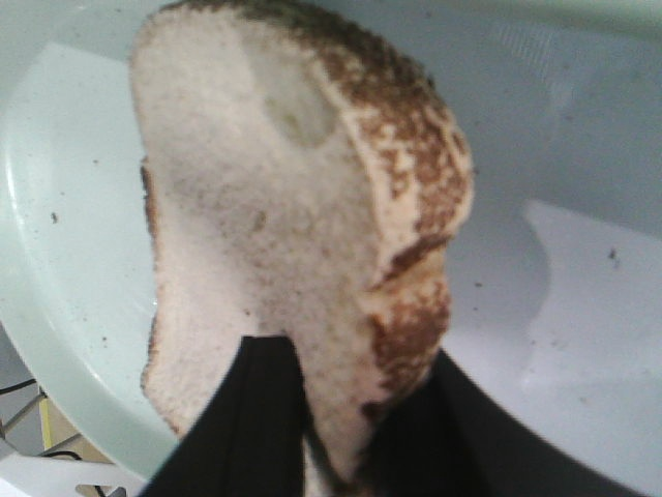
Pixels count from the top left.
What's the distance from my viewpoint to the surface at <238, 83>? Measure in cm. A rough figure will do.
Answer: The range from the camera to the surface at <238, 83> is 9 cm.
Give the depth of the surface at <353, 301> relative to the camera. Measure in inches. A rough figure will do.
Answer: Relative to the camera, the surface at <353, 301> sits at a depth of 3 in.
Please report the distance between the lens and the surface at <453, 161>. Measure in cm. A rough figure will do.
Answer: The camera sees the surface at <453, 161> at a depth of 8 cm.
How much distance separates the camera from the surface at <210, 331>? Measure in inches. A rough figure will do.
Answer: Looking through the camera, the surface at <210, 331> is about 5 in away.
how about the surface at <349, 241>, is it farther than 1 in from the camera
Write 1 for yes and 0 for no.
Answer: 1
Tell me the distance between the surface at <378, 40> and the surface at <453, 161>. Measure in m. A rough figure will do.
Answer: A string stretched from the surface at <378, 40> to the surface at <453, 161> would measure 0.03 m.
